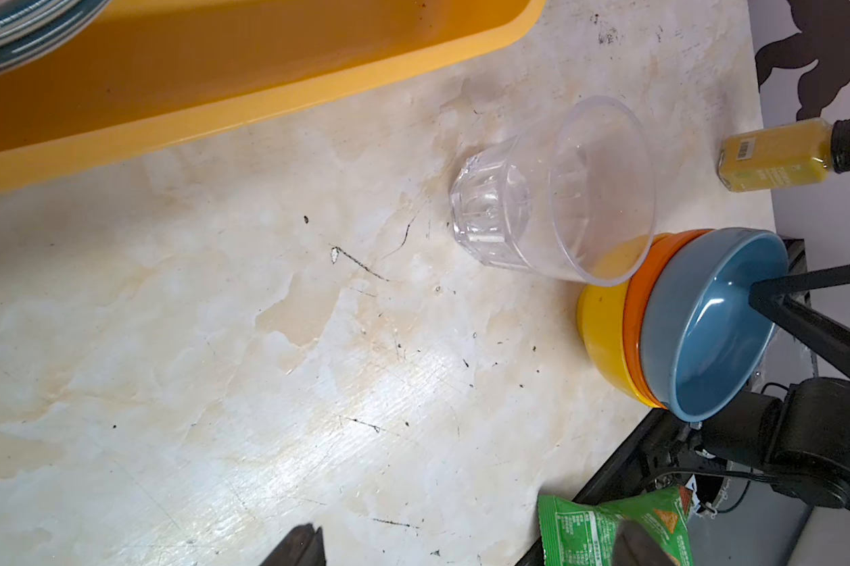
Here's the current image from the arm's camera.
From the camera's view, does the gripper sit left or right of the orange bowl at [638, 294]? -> left
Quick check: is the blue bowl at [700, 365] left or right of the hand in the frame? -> right
